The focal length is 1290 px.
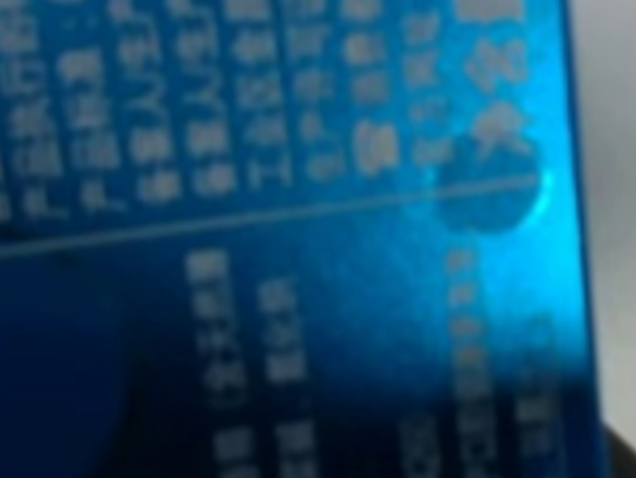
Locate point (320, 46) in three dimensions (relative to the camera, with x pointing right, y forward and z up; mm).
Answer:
(0, 75, 11)

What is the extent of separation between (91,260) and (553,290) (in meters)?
0.028

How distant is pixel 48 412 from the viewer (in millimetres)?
78

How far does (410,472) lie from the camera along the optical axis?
0.268 ft

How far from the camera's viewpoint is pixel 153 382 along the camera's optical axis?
0.079m

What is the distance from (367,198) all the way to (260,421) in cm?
1.5

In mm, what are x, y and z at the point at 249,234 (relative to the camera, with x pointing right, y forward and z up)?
(-4, 77, 0)

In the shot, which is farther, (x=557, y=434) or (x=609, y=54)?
(x=609, y=54)

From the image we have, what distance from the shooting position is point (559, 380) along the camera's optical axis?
3.21 inches

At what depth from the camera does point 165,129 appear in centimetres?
7.5

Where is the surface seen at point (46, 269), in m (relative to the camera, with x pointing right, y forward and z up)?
(-0.016, 0.077, -0.002)

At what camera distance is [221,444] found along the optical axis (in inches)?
3.14

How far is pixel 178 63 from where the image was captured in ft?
0.245

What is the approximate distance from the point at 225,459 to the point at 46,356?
1.2cm

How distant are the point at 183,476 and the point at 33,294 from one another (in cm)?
1.4

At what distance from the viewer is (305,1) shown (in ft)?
0.245

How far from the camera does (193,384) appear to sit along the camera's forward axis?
79 mm

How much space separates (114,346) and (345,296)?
0.046 ft

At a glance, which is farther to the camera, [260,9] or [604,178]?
[604,178]

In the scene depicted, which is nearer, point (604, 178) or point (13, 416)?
point (13, 416)
